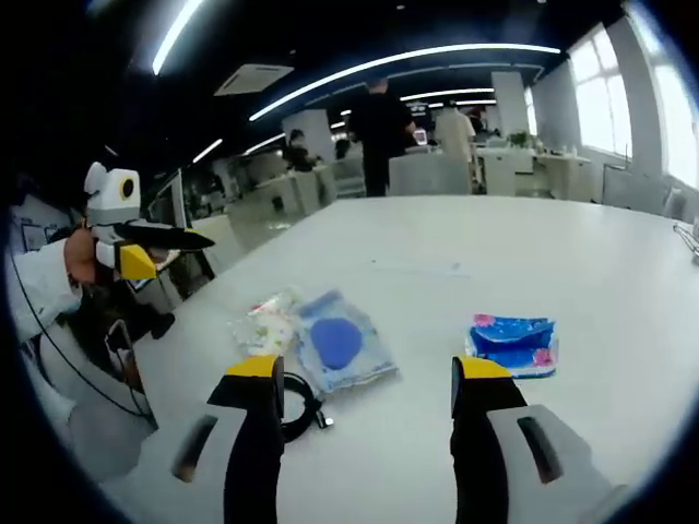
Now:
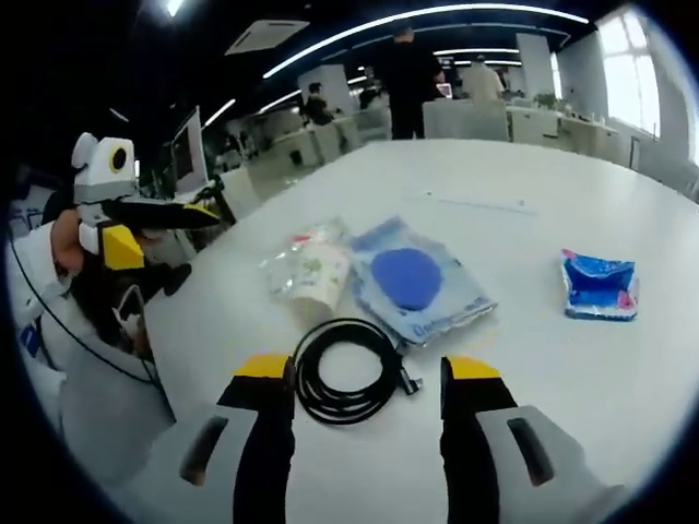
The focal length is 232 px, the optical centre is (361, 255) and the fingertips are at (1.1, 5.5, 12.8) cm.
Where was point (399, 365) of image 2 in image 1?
[317, 408]
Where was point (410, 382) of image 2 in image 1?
[322, 420]
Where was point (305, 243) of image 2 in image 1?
[259, 312]
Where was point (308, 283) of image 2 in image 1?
[258, 345]
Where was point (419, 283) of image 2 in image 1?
[343, 347]
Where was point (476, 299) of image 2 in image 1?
[383, 363]
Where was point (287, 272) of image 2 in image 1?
[246, 334]
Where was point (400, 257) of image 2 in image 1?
[332, 325]
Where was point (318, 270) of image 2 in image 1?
[266, 335]
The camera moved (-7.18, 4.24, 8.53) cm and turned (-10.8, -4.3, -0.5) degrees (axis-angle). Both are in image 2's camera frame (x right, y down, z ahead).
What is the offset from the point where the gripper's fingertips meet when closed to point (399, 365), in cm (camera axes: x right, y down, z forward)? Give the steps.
Same point in image 1: (317, 408)
Lens distortion: too large to triangulate
Depth ≈ 18.5 cm
Right of the camera ≈ 3.3 cm
Down from the camera ≈ 9.7 cm
Offset = (right, down, depth) - fingertips = (3.3, 9.7, 18.5) - (1.1, 5.5, 12.8) = (2.2, 4.2, 5.7) cm
Between the fingers? no
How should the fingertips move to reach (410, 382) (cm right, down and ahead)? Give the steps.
Same point in image 1: (322, 420)
Lens distortion: too large to triangulate
Depth ≈ 17.4 cm
Right of the camera ≈ 4.2 cm
Down from the camera ≈ 11.0 cm
Offset = (right, down, depth) - fingertips = (4.2, 11.0, 17.4) - (1.1, 5.5, 12.8) = (3.1, 5.5, 4.6) cm
Between the fingers? no
